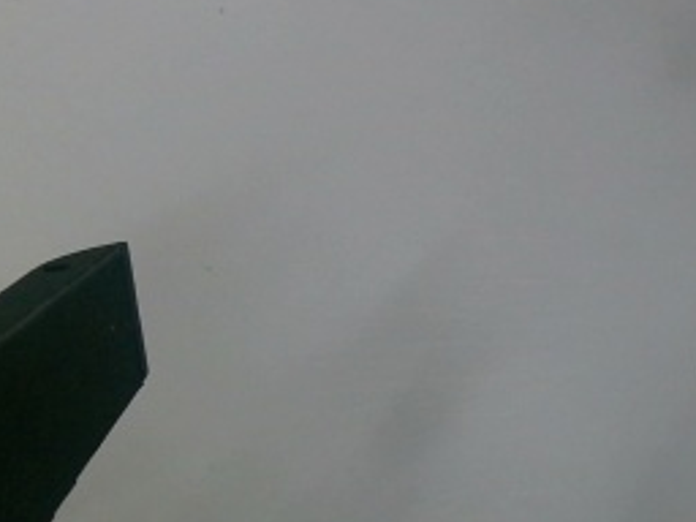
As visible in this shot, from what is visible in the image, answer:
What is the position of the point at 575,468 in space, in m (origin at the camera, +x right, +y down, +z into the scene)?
(0.070, 0.064, 0.175)

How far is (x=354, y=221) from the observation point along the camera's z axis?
0.742 ft

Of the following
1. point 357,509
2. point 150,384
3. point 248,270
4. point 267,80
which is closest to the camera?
point 357,509

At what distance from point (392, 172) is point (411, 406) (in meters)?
0.098

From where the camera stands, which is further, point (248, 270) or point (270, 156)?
point (270, 156)

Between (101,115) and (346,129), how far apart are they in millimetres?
103

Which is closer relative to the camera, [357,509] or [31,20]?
[357,509]

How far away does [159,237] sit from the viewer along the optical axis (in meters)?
0.223

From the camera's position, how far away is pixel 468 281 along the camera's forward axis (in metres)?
0.211

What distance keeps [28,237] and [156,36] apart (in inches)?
4.65

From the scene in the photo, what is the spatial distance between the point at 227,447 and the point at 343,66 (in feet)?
0.578

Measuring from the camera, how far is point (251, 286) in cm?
21.1

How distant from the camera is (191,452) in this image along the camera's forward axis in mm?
180

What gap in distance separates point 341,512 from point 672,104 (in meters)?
0.225

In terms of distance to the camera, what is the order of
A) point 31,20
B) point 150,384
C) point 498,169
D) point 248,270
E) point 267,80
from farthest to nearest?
point 31,20 → point 267,80 → point 498,169 → point 248,270 → point 150,384

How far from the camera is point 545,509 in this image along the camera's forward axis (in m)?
0.169

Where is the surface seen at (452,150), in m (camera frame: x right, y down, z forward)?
(0.044, -0.046, 0.245)

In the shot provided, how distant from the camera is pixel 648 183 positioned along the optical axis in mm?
234

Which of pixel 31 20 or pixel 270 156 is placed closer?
pixel 270 156

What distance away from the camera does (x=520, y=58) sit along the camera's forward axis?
276 millimetres

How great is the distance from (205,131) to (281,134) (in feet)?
0.104

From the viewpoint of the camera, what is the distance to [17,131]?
25.3cm

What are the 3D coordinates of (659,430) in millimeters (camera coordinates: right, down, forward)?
(100, 55, 181)
